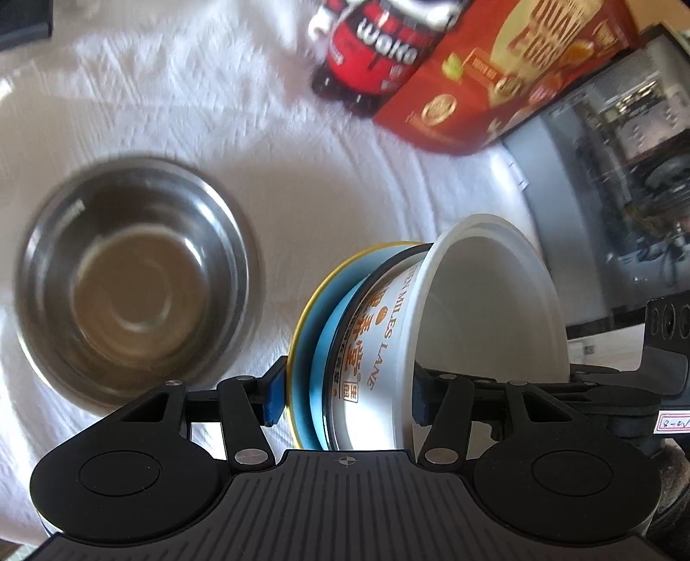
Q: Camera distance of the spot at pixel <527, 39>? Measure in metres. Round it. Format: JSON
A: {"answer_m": 0.20}
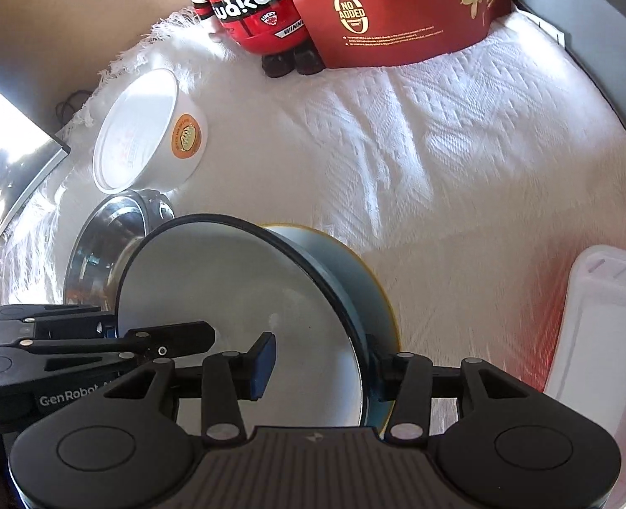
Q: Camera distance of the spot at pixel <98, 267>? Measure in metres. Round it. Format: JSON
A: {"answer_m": 0.31}
